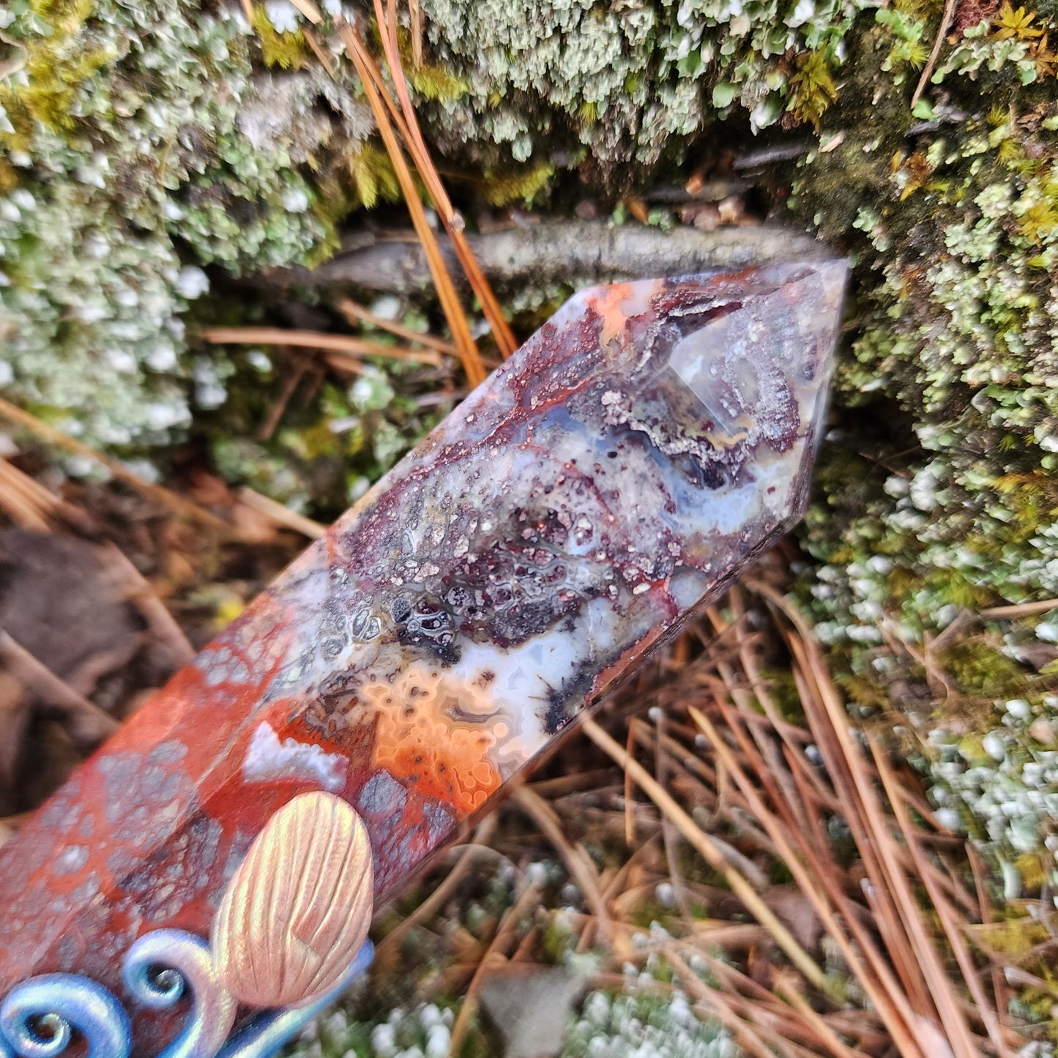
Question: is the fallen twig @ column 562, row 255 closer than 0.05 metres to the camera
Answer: nope

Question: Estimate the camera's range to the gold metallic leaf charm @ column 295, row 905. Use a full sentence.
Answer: From where the picture was taken, the gold metallic leaf charm @ column 295, row 905 is about 0.066 metres away.

